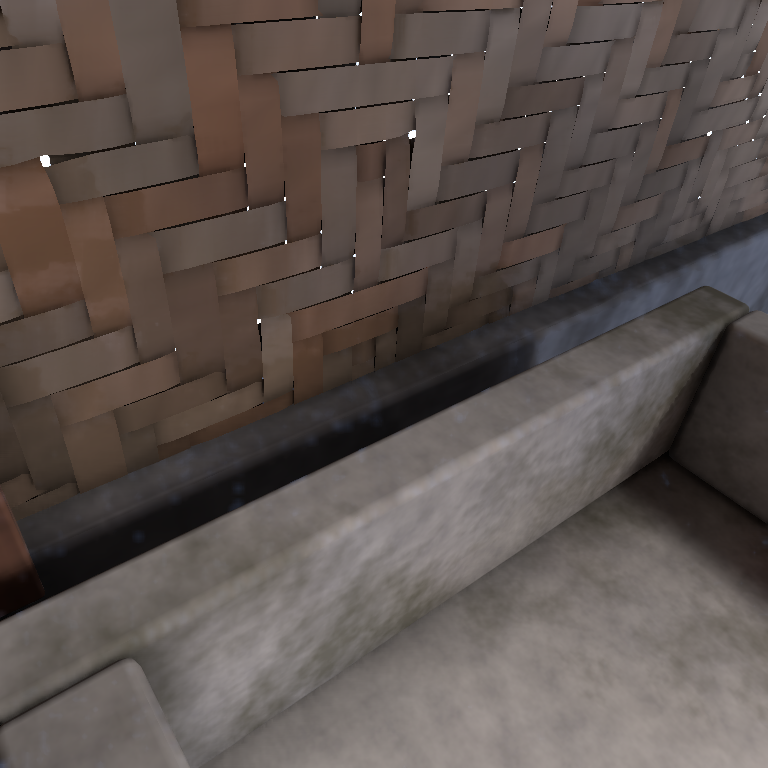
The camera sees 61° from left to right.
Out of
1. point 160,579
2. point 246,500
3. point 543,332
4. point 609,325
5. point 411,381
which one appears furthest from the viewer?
point 609,325

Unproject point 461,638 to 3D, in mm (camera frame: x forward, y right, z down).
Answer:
(392, 46, 152)

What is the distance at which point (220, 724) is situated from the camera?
31.3cm

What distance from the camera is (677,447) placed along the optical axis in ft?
1.685

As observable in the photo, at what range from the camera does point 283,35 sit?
1.102 feet

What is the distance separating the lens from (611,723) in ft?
1.175

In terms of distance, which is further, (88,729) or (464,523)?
(464,523)

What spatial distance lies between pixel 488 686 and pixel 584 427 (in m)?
0.159

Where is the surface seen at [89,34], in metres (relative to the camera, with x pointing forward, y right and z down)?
(0.283, -0.127, -0.151)

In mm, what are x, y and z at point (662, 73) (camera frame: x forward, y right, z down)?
(552, 235, -262)

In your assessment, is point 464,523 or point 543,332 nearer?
point 464,523

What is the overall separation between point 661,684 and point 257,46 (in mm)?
413

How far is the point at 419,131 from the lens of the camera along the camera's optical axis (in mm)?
424

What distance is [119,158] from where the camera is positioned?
318 millimetres

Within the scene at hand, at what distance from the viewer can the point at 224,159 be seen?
0.352m

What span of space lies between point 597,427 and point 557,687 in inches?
6.03

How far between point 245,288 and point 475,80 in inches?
8.04

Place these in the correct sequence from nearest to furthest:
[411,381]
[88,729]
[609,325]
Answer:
[88,729], [411,381], [609,325]

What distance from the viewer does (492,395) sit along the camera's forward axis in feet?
1.205

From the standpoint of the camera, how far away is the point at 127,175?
32.4 cm

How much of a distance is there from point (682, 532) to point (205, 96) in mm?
416

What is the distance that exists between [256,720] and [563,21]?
476 mm

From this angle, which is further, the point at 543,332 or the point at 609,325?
the point at 609,325
